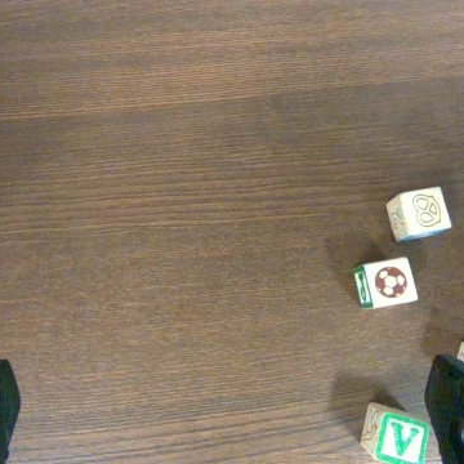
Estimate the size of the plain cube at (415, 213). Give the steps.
Real size: about 3.6 cm
Edges: (391, 220), (444, 207)
Apparent size = sqrt((444 - 391)^2 + (220 - 207)^2) = 55 px
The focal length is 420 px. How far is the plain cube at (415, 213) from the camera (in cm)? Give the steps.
Distance = focal length * real size / apparent size = 420 * 3.6 / 55 = 27.5 cm
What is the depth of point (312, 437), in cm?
29.1
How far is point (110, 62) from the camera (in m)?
0.357
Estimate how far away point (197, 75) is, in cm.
35.1
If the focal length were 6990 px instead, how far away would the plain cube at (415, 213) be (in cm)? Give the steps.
Distance = focal length * real size / apparent size = 6990 * 3.6 / 55 = 457.5 cm
